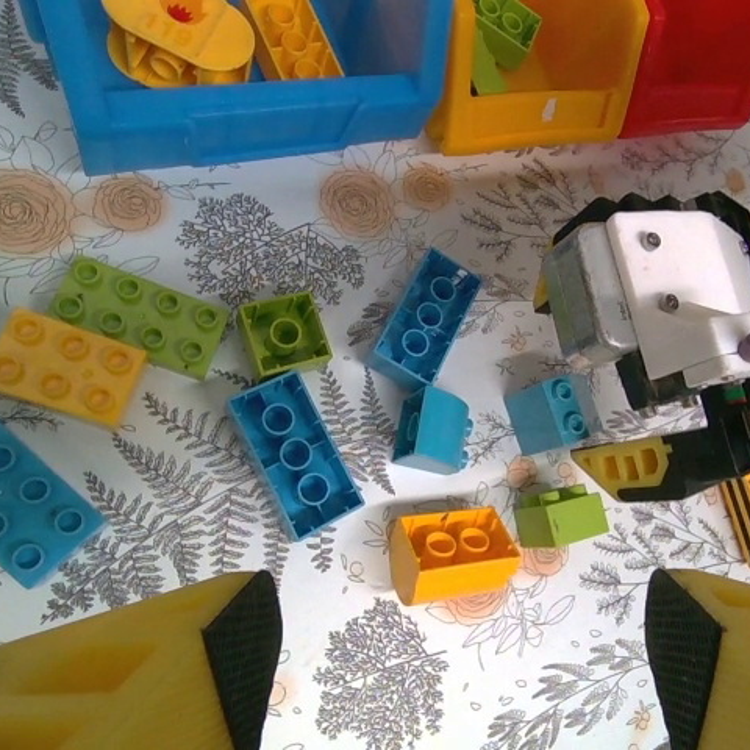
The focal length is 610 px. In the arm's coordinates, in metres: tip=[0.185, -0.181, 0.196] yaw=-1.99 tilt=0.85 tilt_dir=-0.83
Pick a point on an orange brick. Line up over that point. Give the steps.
Orange brick: pixel (449, 552)
Going straight down, the gripper lands at: (279, 581)
Offset right in the image ≈ 0.066 m
Offset up in the image ≈ 0.011 m
Image right, in the arm's axes = (cos(yaw), sin(yaw)) = (cos(-1.99), sin(-1.99)) = (-0.407, -0.913)
Image up, in the arm's axes = (-sin(yaw), cos(yaw)) = (0.913, -0.407)
Move = offset right × image right + offset up × image up = 0.066 × (-0.407, -0.913) + 0.011 × (0.913, -0.407) = (-0.017, -0.065) m
Target = tip + move = (0.185, -0.181) + (-0.017, -0.065) = (0.168, -0.246) m
Length of the move = √((-0.017)² + (-0.065)²) = 0.067 m
Lined up to begin with (within 0.02 m)? 0.067 ≥ 0.02, so no
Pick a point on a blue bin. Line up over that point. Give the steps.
Blue bin: pixel (258, 125)
Going straight down, the gripper lands at: (279, 581)
Offset right in the image ≈ -0.029 m
Offset up in the image ≈ 0.181 m
Image right, in the arm's axes = (cos(yaw), sin(yaw)) = (cos(-1.99), sin(-1.99)) = (-0.407, -0.913)
Image up, in the arm's axes = (-sin(yaw), cos(yaw)) = (0.913, -0.407)
Move = offset right × image right + offset up × image up = -0.029 × (-0.407, -0.913) + 0.181 × (0.913, -0.407) = (0.177, -0.047) m
Target = tip + move = (0.185, -0.181) + (0.177, -0.047) = (0.362, -0.228) m
Length of the move = √(0.177² + (-0.047)²) = 0.183 m
Lined up to begin with (within 0.02 m)? 0.183 ≥ 0.02, so no
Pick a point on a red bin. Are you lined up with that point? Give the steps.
Red bin: pixel (711, 63)
Going straight down, the gripper lands at: (279, 581)
Offset right in the image ≈ 0.260 m
Offset up in the image ≈ 0.333 m
Image right, in the arm's axes = (cos(yaw), sin(yaw)) = (cos(-1.99), sin(-1.99)) = (-0.407, -0.913)
Image up, in the arm's axes = (-sin(yaw), cos(yaw)) = (0.913, -0.407)
Move = offset right × image right + offset up × image up = 0.260 × (-0.407, -0.913) + 0.333 × (0.913, -0.407) = (0.198, -0.373) m
Target = tip + move = (0.185, -0.181) + (0.198, -0.373) = (0.383, -0.554) m
Length of the move = √(0.198² + (-0.373)²) = 0.422 m
Lined up (within 0.02 m)? 0.422 ≥ 0.02, so no
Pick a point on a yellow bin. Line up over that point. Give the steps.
Yellow bin: pixel (532, 110)
Going straight down, the gripper lands at: (279, 581)
Offset right in the image ≈ 0.107 m
Offset up in the image ≈ 0.236 m
Image right, in the arm's axes = (cos(yaw), sin(yaw)) = (cos(-1.99), sin(-1.99)) = (-0.407, -0.913)
Image up, in the arm's axes = (-sin(yaw), cos(yaw)) = (0.913, -0.407)
Move = offset right × image right + offset up × image up = 0.107 × (-0.407, -0.913) + 0.236 × (0.913, -0.407) = (0.172, -0.194) m
Target = tip + move = (0.185, -0.181) + (0.172, -0.194) = (0.357, -0.375) m
Length of the move = √(0.172² + (-0.194)²) = 0.259 m
Lined up to begin with (within 0.02 m)? 0.259 ≥ 0.02, so no
